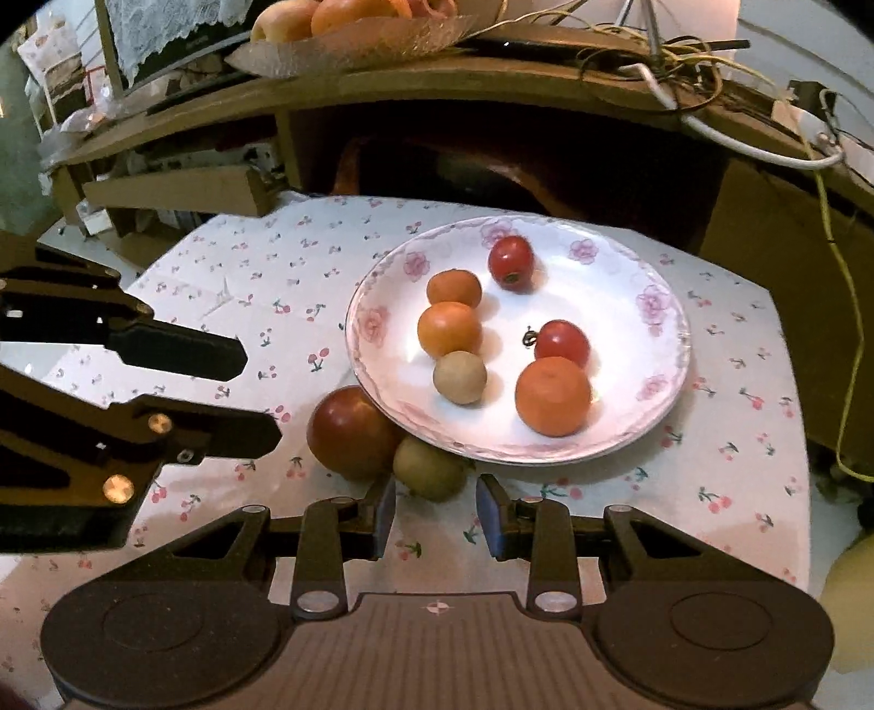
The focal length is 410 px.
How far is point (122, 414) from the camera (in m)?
0.085
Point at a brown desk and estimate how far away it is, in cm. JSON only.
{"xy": [437, 82], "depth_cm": 24.1}
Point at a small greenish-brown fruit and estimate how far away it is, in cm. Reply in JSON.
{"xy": [429, 466], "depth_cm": 16.6}
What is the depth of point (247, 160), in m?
0.371
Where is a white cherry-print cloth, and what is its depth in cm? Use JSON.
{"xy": [272, 262], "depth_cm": 31.1}
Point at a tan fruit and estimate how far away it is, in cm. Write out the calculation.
Location: (459, 376)
Endpoints: (433, 370), (486, 385)
Apparent size = sqrt((486 - 433)**2 + (385 - 370)**2) = 55 px
True size ~ 2.6 cm
Distance from the camera = focal length * true size / apparent size = 410 * 2.6 / 55 = 19.4 cm
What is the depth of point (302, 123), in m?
0.335
